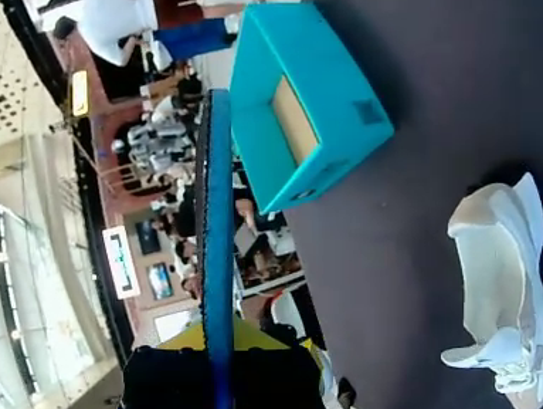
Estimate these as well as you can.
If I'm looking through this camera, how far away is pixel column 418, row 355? 46.9 centimeters
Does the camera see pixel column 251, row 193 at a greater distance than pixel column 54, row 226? No
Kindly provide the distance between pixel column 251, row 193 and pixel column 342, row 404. 137.7 centimeters
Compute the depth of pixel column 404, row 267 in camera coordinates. 48.6 centimeters
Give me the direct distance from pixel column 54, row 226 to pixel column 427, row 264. 732.5 centimeters
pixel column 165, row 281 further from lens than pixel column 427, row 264 Yes
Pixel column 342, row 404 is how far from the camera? 80.3 centimeters
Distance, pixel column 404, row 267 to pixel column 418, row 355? 18.1 centimeters
